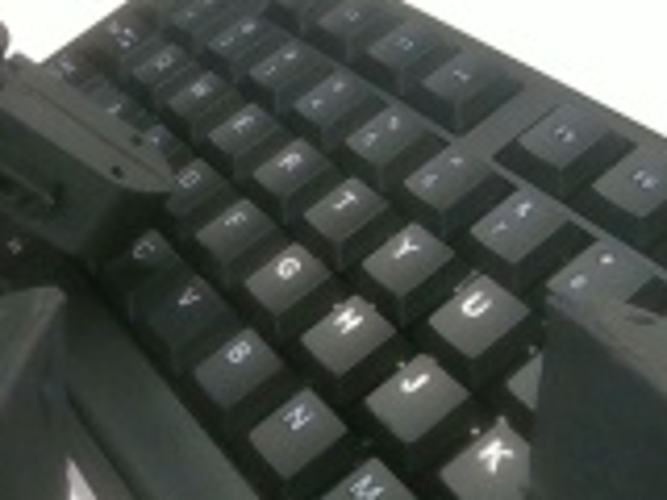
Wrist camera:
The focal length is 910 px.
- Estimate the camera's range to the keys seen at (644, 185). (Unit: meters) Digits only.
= 0.175
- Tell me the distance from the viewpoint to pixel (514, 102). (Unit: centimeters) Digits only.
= 20.0
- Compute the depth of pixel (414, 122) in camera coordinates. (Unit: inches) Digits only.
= 7.8
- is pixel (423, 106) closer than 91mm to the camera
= no
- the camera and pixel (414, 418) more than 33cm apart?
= no
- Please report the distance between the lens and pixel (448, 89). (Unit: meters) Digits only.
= 0.202
